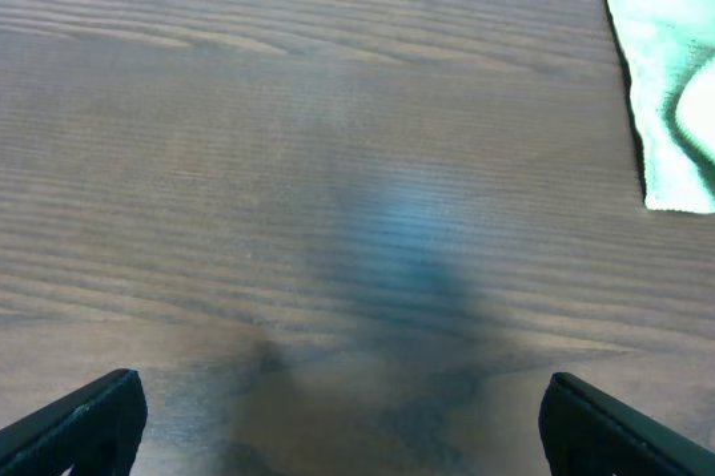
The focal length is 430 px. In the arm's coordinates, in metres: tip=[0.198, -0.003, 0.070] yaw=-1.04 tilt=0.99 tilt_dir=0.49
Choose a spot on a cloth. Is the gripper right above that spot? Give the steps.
Cloth: pixel (689, 39)
Where the gripper would land: (323, 434)
Gap right in the image ≈ 0.250 m
Gap up in the image ≈ 0.256 m
Image right, in the arm's axes = (cos(yaw), sin(yaw)) = (cos(-1.04), sin(-1.04)) = (0.506, -0.862)
Image up, in the arm's axes = (-sin(yaw), cos(yaw)) = (0.862, 0.506)
Move = gap right × image right + gap up × image up = 0.250 × (0.506, -0.862) + 0.256 × (0.862, 0.506) = (0.347, -0.086) m
Target = tip + move = (0.198, -0.003) + (0.347, -0.086) = (0.545, -0.089) m
Length of the move = √(0.347² + (-0.086)²) = 0.357 m
Lined up (within 0.02 m)? 0.357 ≥ 0.02, so no
